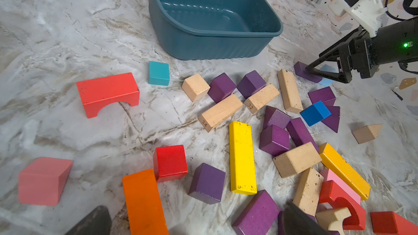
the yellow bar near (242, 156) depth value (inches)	9
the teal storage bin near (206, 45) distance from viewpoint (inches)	10
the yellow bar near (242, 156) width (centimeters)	3
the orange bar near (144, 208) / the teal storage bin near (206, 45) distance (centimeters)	22
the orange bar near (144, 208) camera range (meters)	0.15
